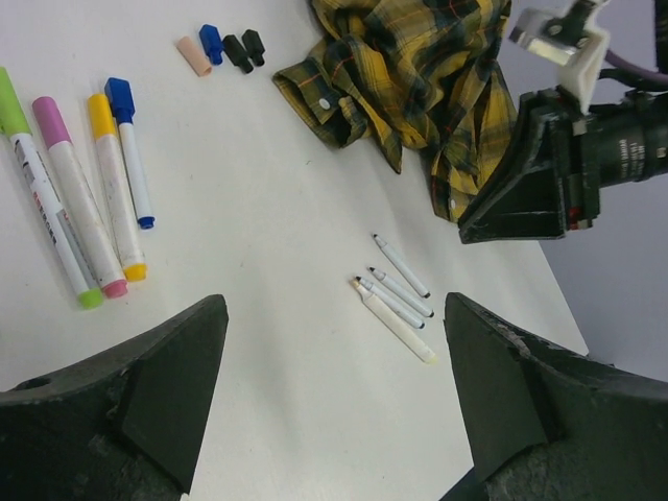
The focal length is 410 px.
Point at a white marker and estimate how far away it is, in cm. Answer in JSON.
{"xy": [386, 247], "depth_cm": 39.6}
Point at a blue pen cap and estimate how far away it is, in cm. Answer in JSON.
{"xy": [117, 89], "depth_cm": 25.9}
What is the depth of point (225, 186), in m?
0.301
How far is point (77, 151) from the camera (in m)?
0.237
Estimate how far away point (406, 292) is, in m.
0.386
